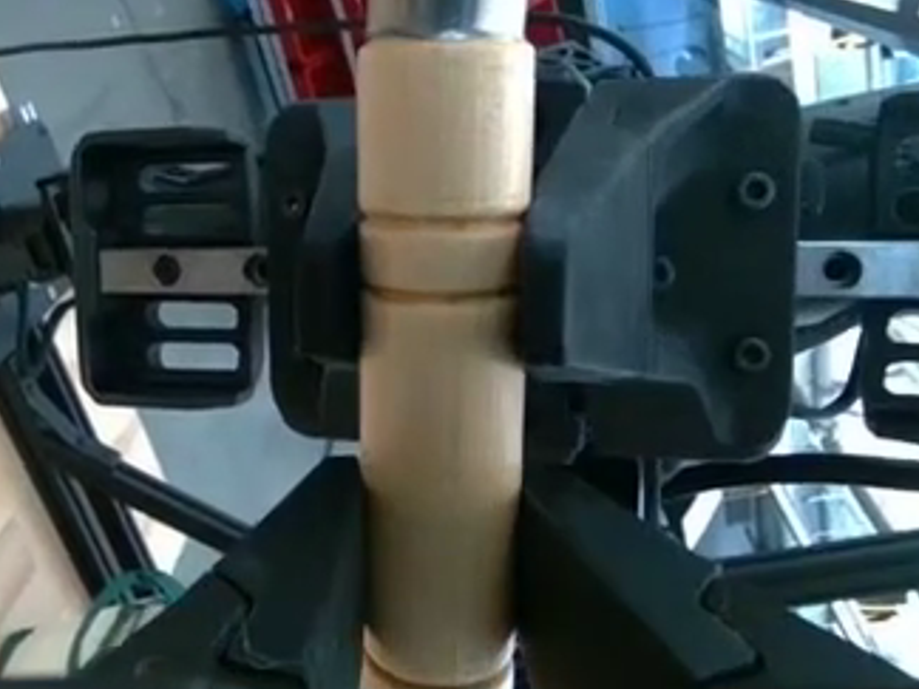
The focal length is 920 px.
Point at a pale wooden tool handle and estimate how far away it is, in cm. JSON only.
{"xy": [446, 89], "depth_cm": 8.7}
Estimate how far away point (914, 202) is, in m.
0.155
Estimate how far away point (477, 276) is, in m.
0.091
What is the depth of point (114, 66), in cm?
312.1
